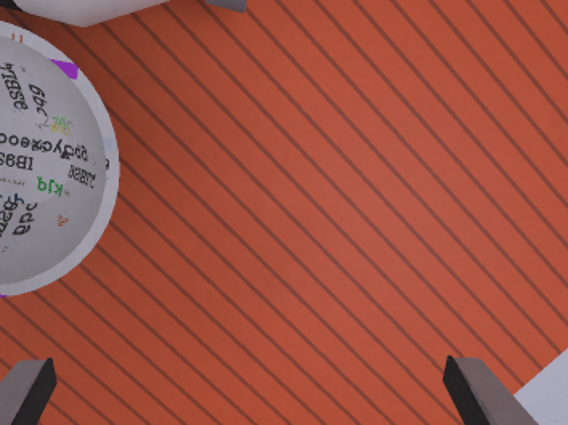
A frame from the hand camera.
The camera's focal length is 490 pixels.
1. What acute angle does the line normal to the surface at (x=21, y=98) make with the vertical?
50°.
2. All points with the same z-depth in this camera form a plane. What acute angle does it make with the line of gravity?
78°.
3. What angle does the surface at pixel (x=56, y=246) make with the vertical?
29°.
